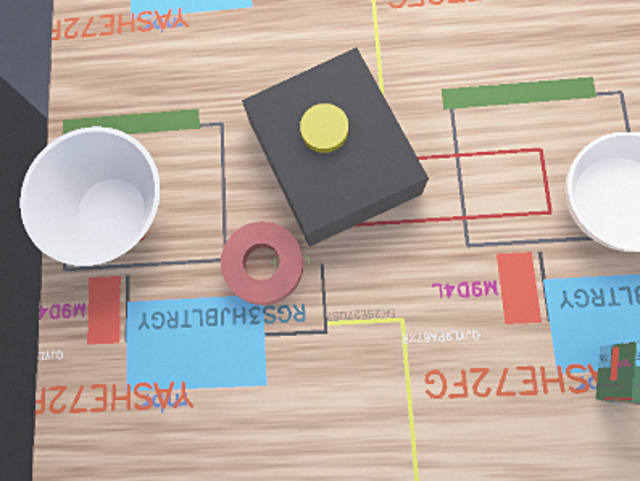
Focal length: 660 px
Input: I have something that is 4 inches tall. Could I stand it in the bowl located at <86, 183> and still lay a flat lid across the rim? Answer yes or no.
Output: No
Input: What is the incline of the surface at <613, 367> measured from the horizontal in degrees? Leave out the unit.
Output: 90
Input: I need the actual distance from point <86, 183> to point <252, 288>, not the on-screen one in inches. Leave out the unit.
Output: 7
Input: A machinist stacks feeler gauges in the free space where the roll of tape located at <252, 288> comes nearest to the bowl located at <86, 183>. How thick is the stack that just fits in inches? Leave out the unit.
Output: 3
